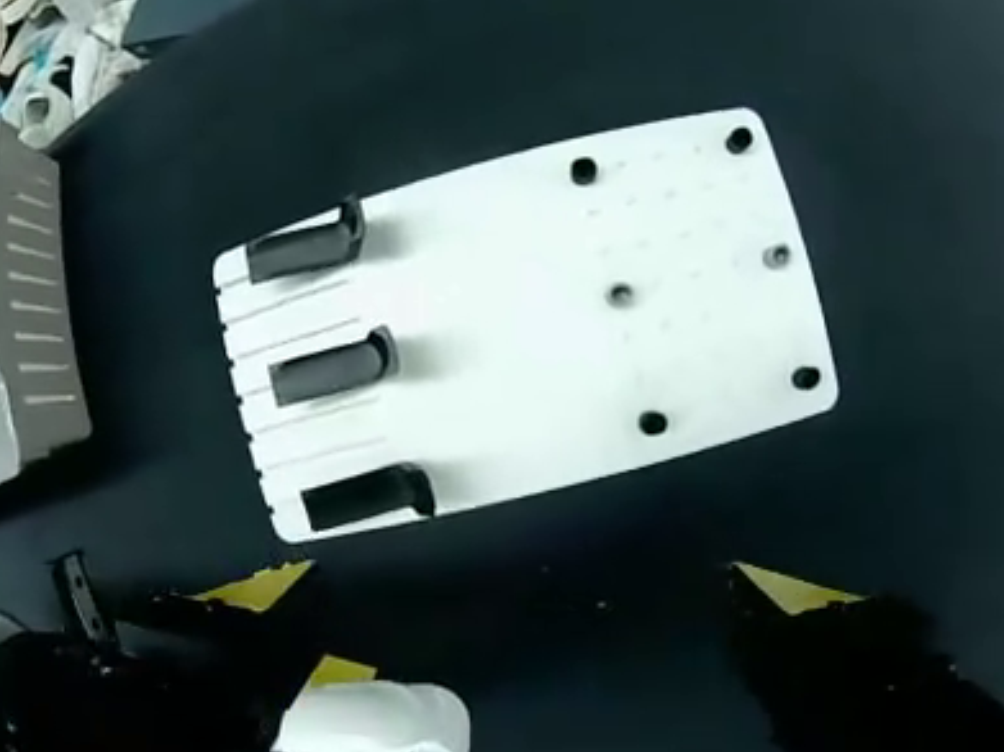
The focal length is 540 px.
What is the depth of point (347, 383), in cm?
23.5
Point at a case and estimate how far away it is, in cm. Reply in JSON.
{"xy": [378, 740], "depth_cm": 10.1}
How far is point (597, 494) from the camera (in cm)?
25.9
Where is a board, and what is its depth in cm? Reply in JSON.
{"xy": [543, 306], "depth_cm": 24.8}
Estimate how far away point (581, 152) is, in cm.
24.4
